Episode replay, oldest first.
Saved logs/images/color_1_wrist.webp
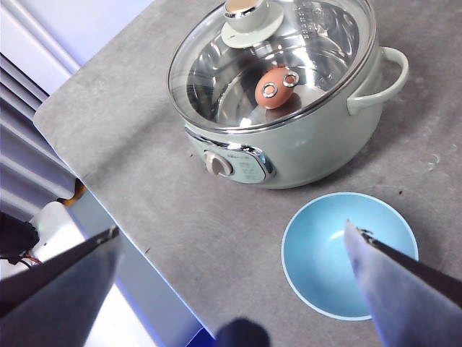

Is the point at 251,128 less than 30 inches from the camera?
Yes.
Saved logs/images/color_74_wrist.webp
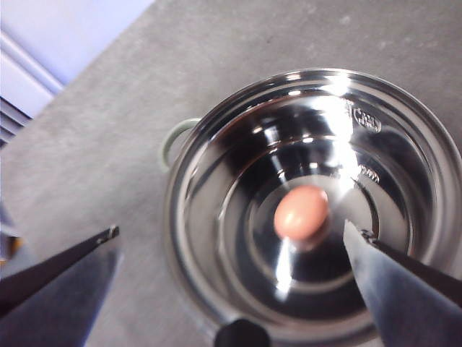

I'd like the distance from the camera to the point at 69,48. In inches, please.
Roughly 50.9 inches.
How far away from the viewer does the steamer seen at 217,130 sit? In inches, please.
Roughly 12.6 inches.
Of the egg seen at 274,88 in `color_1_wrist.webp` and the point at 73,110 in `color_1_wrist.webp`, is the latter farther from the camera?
Yes.
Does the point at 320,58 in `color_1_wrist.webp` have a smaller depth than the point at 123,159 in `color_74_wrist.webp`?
Yes.
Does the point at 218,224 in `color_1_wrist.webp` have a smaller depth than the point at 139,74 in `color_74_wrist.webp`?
Yes.
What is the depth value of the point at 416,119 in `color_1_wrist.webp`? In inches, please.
Roughly 16.1 inches.
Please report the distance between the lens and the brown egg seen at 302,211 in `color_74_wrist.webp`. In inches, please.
Roughly 11.7 inches.
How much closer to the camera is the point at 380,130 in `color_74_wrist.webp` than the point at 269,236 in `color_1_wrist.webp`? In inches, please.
4.7 inches.
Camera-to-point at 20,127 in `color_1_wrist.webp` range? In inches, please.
Roughly 56.8 inches.
